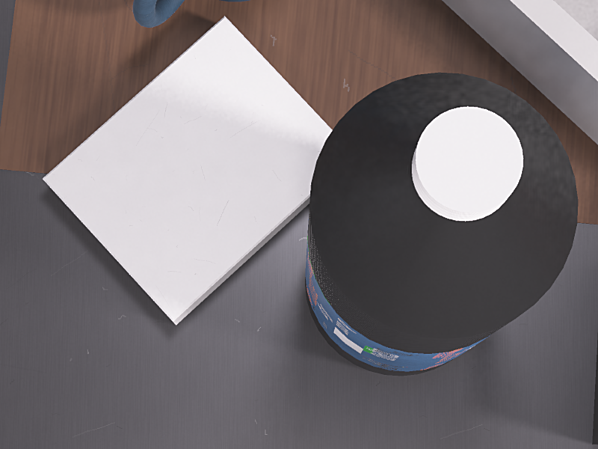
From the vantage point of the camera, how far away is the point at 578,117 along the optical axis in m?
0.761

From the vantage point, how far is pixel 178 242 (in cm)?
74.3

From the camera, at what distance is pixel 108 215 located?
2.443 ft

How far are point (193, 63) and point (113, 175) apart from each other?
64mm

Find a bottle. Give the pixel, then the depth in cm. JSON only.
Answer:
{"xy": [434, 221], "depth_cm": 47.6}

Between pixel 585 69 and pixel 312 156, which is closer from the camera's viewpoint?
pixel 585 69

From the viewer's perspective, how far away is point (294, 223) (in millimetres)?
766

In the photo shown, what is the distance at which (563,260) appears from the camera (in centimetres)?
52.7

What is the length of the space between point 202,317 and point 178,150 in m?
0.079

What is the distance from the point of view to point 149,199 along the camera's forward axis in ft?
2.447

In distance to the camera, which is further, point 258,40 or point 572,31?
point 258,40

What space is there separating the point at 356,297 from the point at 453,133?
0.290 feet

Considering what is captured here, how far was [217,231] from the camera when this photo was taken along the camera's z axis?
744 millimetres

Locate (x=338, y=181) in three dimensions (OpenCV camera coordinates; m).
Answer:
(0.012, -0.014, 0.516)

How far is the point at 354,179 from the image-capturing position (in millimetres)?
506

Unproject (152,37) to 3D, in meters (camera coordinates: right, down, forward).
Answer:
(-0.070, -0.089, 0.778)

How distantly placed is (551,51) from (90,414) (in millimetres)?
268

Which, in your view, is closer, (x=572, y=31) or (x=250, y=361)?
(x=572, y=31)
